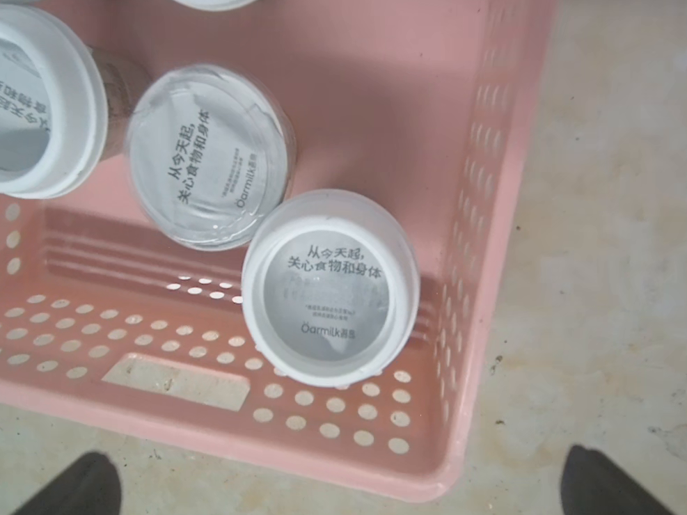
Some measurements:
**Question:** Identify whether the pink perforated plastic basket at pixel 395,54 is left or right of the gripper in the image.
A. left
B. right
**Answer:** B. right

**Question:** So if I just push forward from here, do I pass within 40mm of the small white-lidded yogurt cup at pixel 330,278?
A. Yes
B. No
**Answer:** A. Yes

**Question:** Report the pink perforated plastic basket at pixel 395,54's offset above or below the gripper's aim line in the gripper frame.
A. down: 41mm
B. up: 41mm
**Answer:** B. up: 41mm

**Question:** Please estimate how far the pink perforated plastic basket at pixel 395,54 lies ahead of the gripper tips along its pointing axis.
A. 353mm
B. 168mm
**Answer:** B. 168mm

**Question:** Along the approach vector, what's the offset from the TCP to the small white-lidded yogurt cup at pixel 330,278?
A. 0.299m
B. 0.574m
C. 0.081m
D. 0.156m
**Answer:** C. 0.081m

